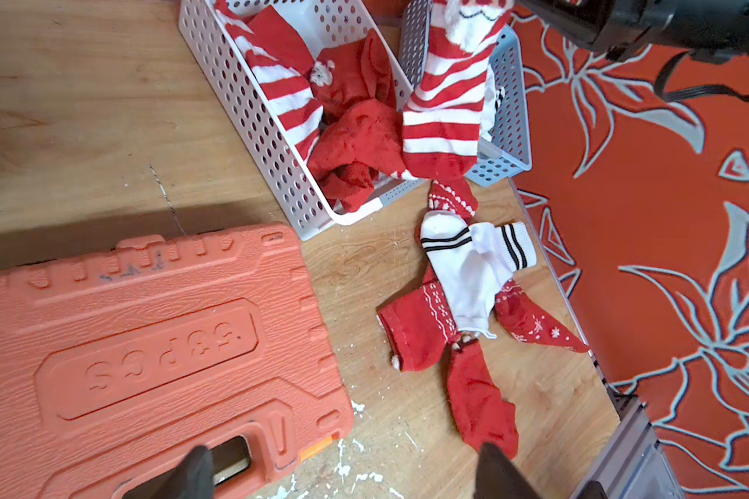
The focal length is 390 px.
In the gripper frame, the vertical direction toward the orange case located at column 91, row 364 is down.
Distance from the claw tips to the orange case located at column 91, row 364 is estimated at 9.1 inches.
